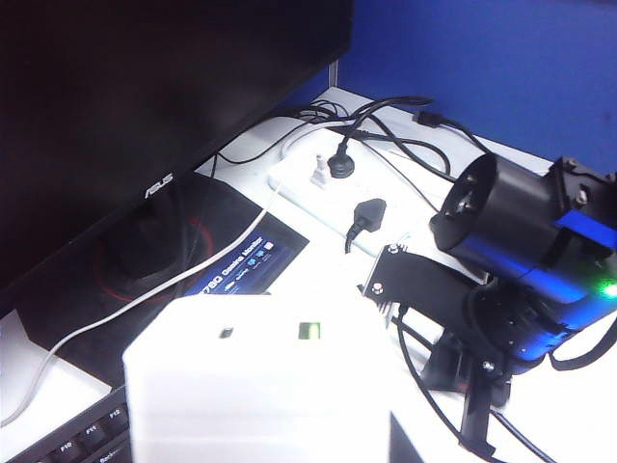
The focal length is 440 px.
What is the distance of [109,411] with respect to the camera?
0.339 metres

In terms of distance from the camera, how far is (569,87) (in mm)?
610

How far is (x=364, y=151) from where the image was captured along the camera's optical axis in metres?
0.619

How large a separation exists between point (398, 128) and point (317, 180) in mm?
291

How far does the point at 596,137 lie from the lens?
630mm

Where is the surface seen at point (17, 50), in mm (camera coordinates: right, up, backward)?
(-157, 96, -229)

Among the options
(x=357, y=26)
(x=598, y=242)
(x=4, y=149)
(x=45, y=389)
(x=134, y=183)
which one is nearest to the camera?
(x=598, y=242)

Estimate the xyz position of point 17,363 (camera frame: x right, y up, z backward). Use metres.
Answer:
(-0.274, -0.120, -0.402)

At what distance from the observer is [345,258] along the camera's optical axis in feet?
1.601

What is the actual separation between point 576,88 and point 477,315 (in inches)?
18.69

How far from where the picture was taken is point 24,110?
0.812 ft

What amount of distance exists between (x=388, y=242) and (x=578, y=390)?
0.224 metres

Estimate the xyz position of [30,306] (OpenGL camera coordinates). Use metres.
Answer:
(-0.280, -0.072, -0.429)

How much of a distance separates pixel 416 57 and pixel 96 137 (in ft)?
1.842

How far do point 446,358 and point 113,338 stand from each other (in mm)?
295

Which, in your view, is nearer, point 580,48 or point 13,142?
point 13,142

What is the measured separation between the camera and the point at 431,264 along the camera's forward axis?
31.6 cm

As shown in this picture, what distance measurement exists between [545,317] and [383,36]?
0.594 meters

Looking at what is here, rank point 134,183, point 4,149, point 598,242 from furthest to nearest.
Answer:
point 134,183 → point 4,149 → point 598,242

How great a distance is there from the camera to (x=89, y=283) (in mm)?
444

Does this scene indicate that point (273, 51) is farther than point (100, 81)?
Yes

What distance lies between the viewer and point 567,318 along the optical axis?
0.244 meters

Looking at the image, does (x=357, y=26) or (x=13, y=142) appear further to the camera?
(x=357, y=26)
